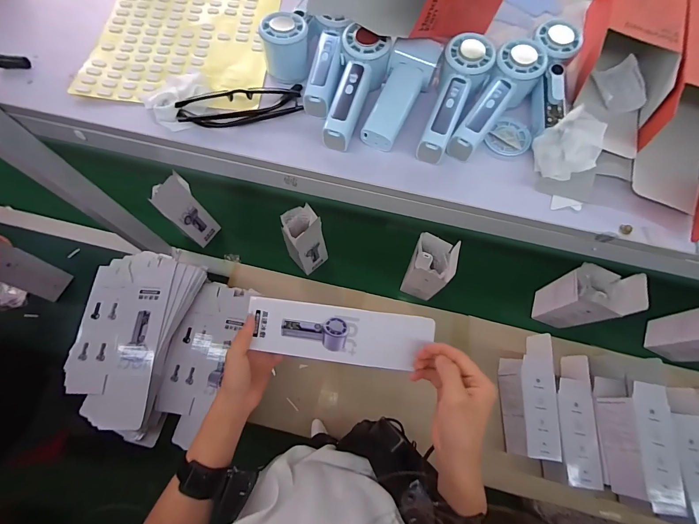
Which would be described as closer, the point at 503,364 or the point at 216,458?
the point at 216,458

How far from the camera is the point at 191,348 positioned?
64.8 cm

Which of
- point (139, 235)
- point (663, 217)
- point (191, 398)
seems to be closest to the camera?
point (663, 217)

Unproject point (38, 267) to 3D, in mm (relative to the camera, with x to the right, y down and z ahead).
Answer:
(-680, 13, 738)

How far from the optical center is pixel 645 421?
1.962 feet

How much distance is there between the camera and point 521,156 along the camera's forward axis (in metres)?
0.410

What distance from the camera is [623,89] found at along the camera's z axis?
0.423 m

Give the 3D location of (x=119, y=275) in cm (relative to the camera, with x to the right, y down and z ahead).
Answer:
(-42.8, 2.6, 62.7)

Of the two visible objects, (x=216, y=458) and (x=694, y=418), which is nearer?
(x=216, y=458)

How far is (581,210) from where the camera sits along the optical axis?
1.279ft

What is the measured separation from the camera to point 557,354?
0.775 metres

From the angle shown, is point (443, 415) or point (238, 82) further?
point (238, 82)

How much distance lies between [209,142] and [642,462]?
846mm

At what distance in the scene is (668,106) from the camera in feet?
1.197

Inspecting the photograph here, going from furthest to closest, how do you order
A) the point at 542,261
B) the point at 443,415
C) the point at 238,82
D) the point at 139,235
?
the point at 542,261, the point at 139,235, the point at 238,82, the point at 443,415

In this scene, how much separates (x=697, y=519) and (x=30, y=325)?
1386 millimetres

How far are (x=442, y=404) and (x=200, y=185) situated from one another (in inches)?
28.80

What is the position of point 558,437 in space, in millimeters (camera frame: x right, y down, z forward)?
(401, 337, 647)

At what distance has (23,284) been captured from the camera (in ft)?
2.341

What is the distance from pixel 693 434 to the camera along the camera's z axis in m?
0.652

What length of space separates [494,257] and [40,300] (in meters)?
1.161

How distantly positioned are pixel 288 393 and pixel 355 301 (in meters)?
0.256

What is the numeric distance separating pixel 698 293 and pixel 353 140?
0.803 metres
